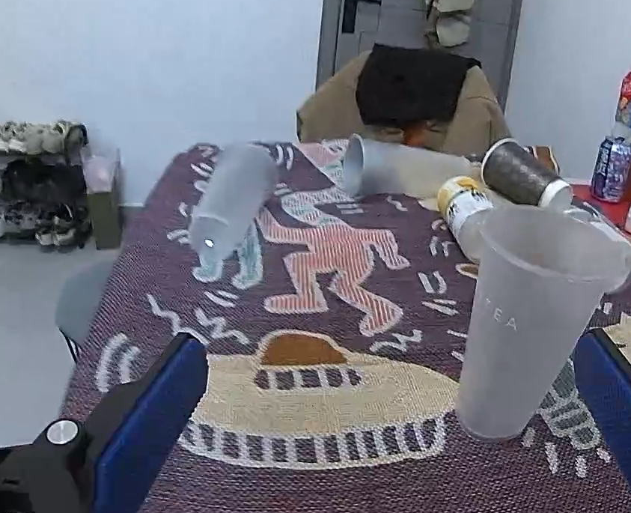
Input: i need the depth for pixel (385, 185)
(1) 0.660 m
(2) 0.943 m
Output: 1
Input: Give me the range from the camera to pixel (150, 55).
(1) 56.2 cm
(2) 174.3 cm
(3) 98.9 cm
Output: 2
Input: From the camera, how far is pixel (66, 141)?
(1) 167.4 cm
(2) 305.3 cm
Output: 1
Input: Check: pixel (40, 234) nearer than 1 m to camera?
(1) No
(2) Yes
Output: 1
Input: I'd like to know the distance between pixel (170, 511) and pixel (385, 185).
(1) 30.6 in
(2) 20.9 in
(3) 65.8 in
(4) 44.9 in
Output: 2
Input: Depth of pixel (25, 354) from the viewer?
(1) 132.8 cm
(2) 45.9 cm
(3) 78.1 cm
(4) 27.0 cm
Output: 1
